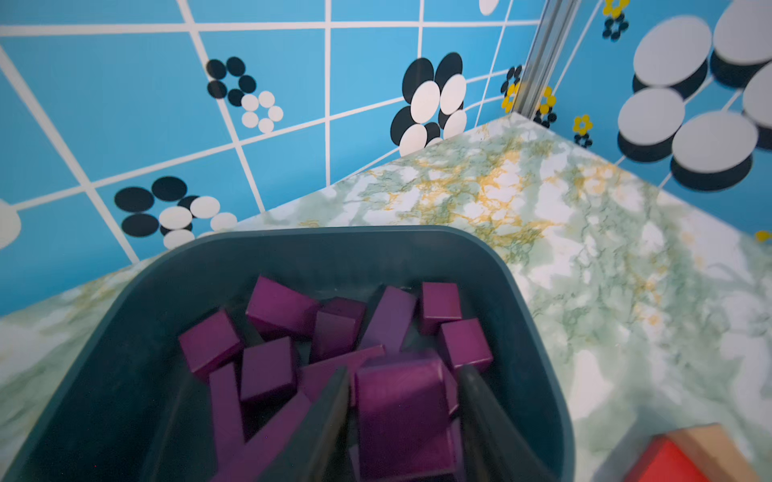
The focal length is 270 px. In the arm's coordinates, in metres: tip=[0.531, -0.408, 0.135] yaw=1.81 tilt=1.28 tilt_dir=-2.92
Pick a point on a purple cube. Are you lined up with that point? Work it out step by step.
Purple cube: pixel (210, 344)
Where the gripper would land if lowered straight down: (386, 445)
Offset right in the image ≈ -0.118 m
Offset up in the image ≈ 0.043 m
Image right, in the arm's axes = (cos(yaw), sin(yaw)) = (cos(1.81), sin(1.81)) = (-0.237, 0.972)
Image up, in the arm's axes = (-sin(yaw), cos(yaw)) = (-0.972, -0.237)
Move = offset right · image right + offset up · image up = -0.118 · (-0.237, 0.972) + 0.043 · (-0.972, -0.237) = (-0.014, -0.125) m
New position = tip + move = (0.531, -0.408) + (-0.014, -0.125) = (0.517, -0.533) m
Length of the move = √((-0.014)² + (-0.125)²) = 0.126 m
Lined up (within 0.02 m)? 0.126 ≥ 0.02, so no
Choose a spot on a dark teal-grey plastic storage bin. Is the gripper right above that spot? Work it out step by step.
Dark teal-grey plastic storage bin: pixel (124, 420)
Where the gripper would land if lowered straight down: (386, 445)
Offset right in the image ≈ -0.144 m
Offset up in the image ≈ 0.003 m
Image right, in the arm's axes = (cos(yaw), sin(yaw)) = (cos(1.81), sin(1.81)) = (-0.237, 0.972)
Image up, in the arm's axes = (-sin(yaw), cos(yaw)) = (-0.972, -0.237)
Move = offset right · image right + offset up · image up = -0.144 · (-0.237, 0.972) + 0.003 · (-0.972, -0.237) = (0.031, -0.141) m
New position = tip + move = (0.531, -0.408) + (0.031, -0.141) = (0.562, -0.549) m
Length of the move = √(0.031² + (-0.141)²) = 0.144 m
Lined up (within 0.02 m)? 0.144 ≥ 0.02, so no
